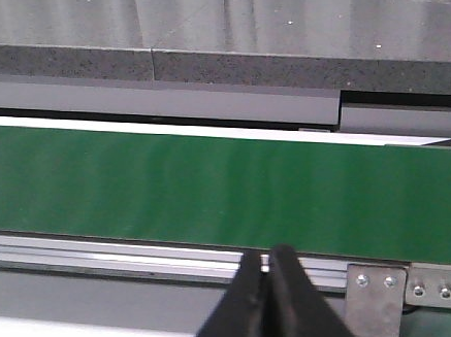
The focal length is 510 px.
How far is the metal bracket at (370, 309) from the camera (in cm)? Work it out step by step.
Actual span ≈ 3.3 cm
Endpoints: (345, 308), (401, 312)
Span in pixels = √((401 − 345)² + (312 − 308)²) = 56 px
Distance = focal length × actual span ÷ span in pixels = 510 × 3.3 ÷ 56 = 30.1 cm
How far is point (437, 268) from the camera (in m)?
0.291
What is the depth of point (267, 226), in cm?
32.8
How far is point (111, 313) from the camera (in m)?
0.356
